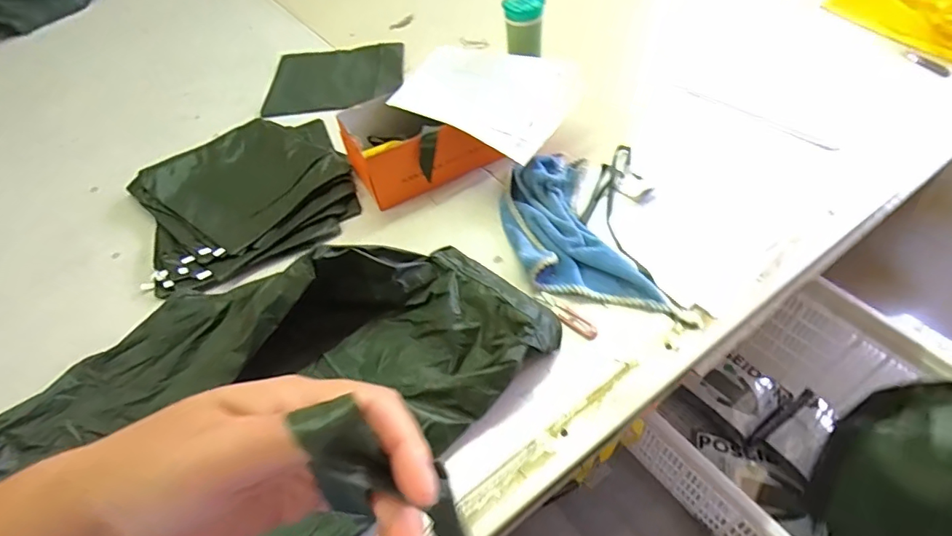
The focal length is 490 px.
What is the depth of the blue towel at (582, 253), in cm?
75.1
